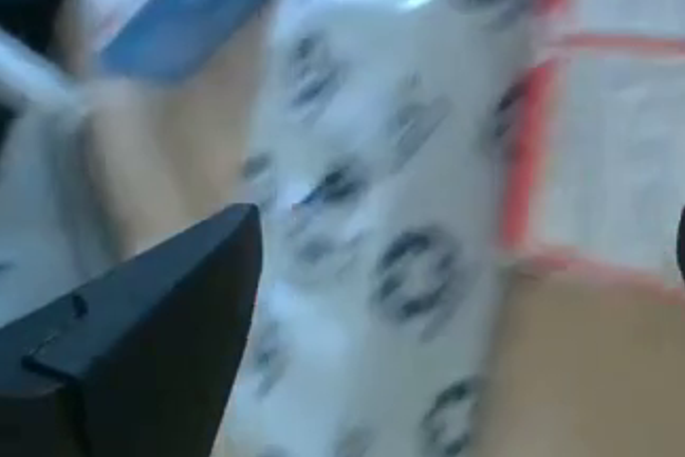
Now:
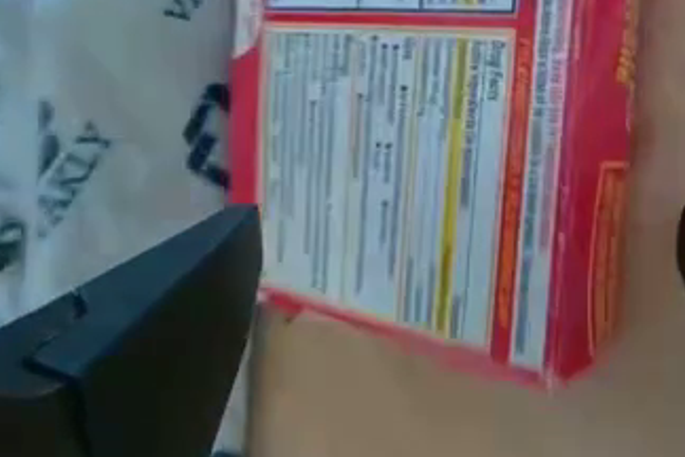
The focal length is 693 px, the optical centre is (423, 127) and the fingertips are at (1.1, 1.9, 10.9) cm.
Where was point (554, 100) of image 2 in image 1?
out of view
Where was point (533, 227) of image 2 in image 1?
out of view
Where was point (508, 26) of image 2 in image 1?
out of view
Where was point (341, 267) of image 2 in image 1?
[607, 232]
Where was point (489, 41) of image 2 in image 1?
out of view
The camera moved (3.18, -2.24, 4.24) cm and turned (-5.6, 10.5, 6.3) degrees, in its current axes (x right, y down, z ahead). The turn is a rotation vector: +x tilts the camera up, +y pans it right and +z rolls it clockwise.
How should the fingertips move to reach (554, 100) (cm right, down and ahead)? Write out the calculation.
Match in image 1: out of view, so can't triangulate
Depth ≈ 10.6 cm
Right of the camera = (x - centre x) * depth / focal length = (554 - 423) * 10.6 / 693 = 2.0 cm
Down from the camera = (y - centre y) * depth / focal length = (100 - 127) * 10.6 / 693 = -0.4 cm
Offset = (right, down, depth) - fingertips = (2.0, -0.4, 10.6) - (1.1, 1.9, 10.9) = (0.9, -2.3, -0.3) cm
Between the fingers? no
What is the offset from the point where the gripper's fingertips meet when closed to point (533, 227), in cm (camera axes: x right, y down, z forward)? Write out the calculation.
Match in image 1: out of view, so can't triangulate
Depth ≈ 10.8 cm
Right of the camera = (x - centre x) * depth / focal length = (533 - 423) * 10.8 / 693 = 1.7 cm
Down from the camera = (y - centre y) * depth / focal length = (227 - 127) * 10.8 / 693 = 1.6 cm
Offset = (right, down, depth) - fingertips = (1.7, 1.6, 10.8) - (1.1, 1.9, 10.9) = (0.6, -0.3, -0.1) cm
Between the fingers? yes
